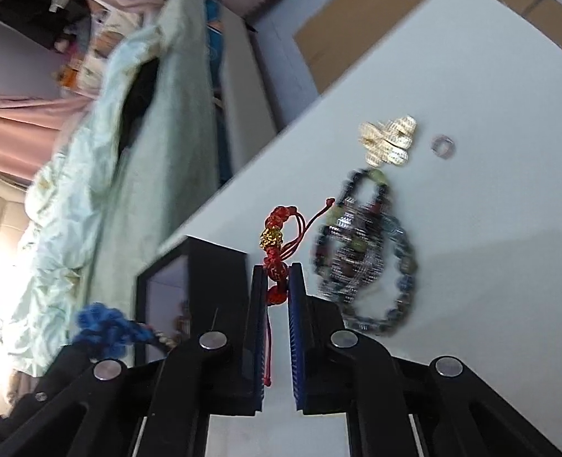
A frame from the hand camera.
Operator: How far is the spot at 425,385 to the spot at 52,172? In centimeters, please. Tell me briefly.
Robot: Going straight from the spot at 425,385 to the spot at 52,172 covers 164.5 cm.
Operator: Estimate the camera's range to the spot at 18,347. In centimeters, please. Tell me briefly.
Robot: From where the picture was taken, the spot at 18,347 is about 102.4 cm away.
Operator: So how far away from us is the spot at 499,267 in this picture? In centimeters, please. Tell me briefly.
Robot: In camera coordinates, the spot at 499,267 has a depth of 13.9 cm.
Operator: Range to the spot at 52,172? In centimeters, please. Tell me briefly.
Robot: The spot at 52,172 sits 128.8 cm from the camera.
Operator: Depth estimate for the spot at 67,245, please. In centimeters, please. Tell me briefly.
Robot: From where the picture was taken, the spot at 67,245 is about 77.3 cm away.
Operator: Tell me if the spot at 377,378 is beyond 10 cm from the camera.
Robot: No
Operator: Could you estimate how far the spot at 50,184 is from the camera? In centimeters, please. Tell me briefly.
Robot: Along the camera's viewing axis, the spot at 50,184 is 131.1 cm out.
